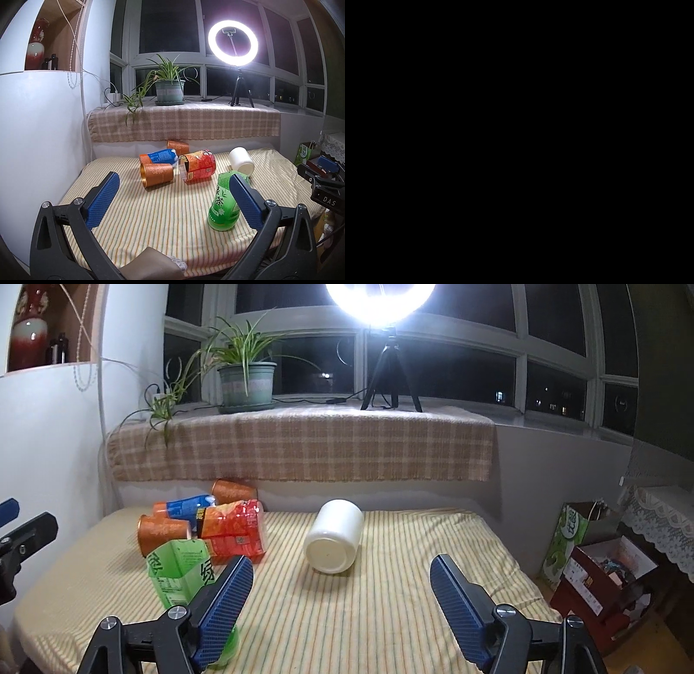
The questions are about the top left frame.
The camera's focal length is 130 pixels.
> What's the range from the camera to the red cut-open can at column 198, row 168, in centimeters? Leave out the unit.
35.3
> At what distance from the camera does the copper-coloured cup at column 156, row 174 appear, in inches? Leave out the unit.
13.5
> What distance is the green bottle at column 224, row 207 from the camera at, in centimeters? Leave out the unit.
19.2
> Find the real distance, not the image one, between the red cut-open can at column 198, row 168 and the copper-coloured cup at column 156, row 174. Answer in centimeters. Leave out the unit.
11.5
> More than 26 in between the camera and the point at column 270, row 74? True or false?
True.
